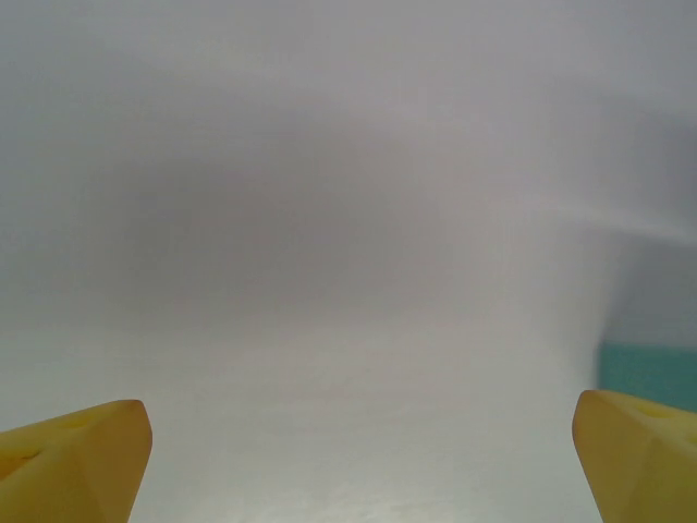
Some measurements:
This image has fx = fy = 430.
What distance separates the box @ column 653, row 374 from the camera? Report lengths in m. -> 0.260 m
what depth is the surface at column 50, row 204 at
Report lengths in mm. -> 156 mm
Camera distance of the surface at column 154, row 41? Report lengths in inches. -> 6.9 in
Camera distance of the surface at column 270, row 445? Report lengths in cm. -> 17.4 cm
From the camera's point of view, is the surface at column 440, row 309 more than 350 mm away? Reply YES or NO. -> NO
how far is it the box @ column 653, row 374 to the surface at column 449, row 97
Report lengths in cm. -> 20.9 cm
